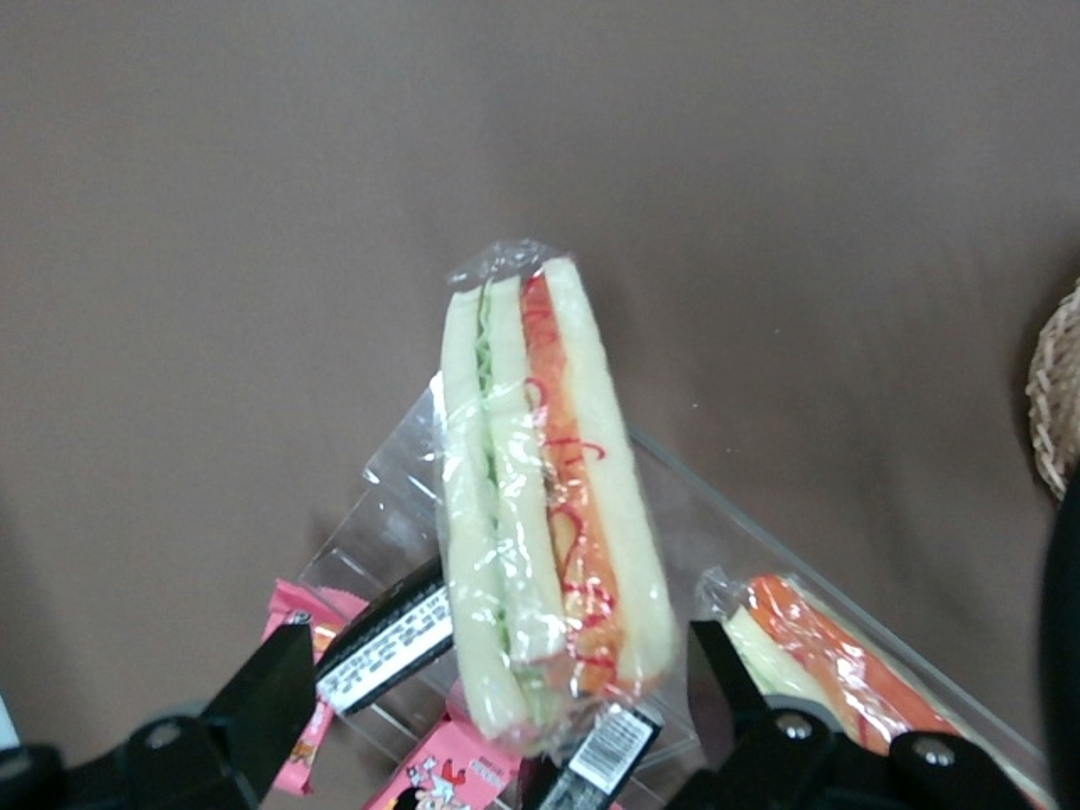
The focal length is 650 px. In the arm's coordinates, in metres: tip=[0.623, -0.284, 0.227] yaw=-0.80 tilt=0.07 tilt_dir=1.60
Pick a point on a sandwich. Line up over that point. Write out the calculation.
Sandwich: at (535, 505)
Where the gripper would land: (506, 629)
Offset right in the picture: about 0.007 m
Offset up in the picture: about 0.028 m
Picture right, in the arm's axes = (cos(yaw), sin(yaw)) = (cos(-0.80), sin(-0.80)) = (0.697, -0.717)
Picture up, in the arm's axes = (-sin(yaw), cos(yaw)) = (0.717, 0.697)
Move = offset right * picture right + offset up * picture up = 0.007 * (0.697, -0.717) + 0.028 * (0.717, 0.697) = (0.025, 0.014) m
New position = tip + move = (0.623, -0.284) + (0.025, 0.014) = (0.648, -0.270) m
Distance to move = sqrt(0.025^2 + 0.014^2) = 0.029 m
Lined up before the move (within 0.02 m)? 0.029 >= 0.02, so no
